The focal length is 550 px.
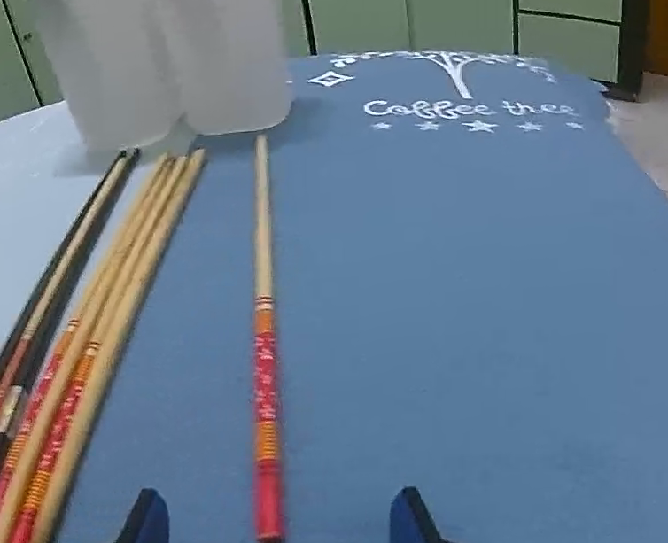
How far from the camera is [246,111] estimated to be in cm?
31.5

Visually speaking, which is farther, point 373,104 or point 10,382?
point 373,104

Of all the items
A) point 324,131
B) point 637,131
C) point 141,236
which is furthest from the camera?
point 637,131

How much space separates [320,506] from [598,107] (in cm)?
40.2

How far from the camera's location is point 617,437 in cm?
13.3

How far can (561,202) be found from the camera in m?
0.228

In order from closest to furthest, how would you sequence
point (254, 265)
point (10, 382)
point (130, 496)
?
1. point (130, 496)
2. point (10, 382)
3. point (254, 265)

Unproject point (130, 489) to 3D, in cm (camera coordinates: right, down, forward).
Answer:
(-5.6, 5.9, 13.3)

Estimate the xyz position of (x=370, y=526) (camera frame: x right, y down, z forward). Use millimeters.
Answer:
(10, 60, 120)

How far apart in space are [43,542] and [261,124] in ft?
0.860

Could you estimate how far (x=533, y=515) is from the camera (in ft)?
0.386

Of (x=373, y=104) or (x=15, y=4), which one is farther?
(x=15, y=4)

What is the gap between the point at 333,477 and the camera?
13.2cm

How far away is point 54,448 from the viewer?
0.140 meters

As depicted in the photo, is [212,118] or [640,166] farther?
[212,118]

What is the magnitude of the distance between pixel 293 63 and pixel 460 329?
1.074 feet

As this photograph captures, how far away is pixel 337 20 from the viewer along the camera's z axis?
183.3 centimetres

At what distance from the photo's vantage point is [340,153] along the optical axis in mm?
280

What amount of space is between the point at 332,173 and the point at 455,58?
0.210 m

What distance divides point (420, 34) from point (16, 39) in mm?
1431

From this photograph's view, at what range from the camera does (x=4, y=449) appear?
144 mm

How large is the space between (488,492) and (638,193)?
7.14 inches

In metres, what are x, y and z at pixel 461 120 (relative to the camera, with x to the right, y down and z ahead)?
(0.074, -0.090, 0.304)
